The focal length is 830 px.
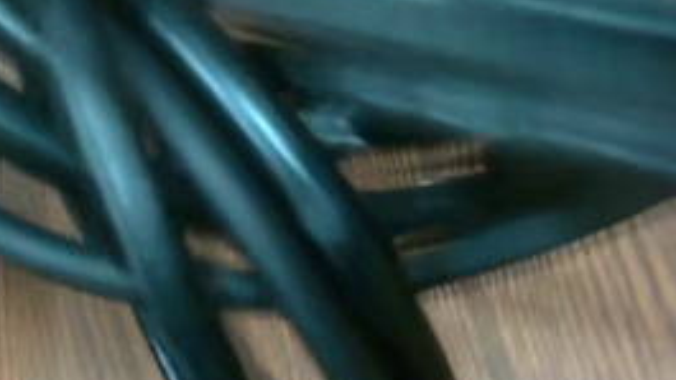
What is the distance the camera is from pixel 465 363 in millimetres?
350

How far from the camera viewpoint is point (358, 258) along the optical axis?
2.92 inches

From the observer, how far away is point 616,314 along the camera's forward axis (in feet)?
1.165

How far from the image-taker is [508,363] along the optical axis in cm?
34.9

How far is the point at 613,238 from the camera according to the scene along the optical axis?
37.1 cm

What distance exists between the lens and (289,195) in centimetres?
7.4

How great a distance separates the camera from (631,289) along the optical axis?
36.0 cm

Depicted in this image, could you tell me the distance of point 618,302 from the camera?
357 millimetres
